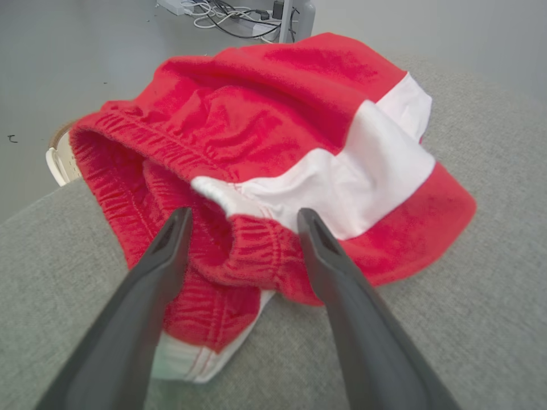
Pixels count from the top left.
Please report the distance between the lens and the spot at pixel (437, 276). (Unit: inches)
5.7 in

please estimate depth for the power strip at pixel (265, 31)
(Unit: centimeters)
138.3 cm

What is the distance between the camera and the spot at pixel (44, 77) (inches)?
42.0 in

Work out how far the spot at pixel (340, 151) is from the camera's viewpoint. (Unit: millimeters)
131 mm

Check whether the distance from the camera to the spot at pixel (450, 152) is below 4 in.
No

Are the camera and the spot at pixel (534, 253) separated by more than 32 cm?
No

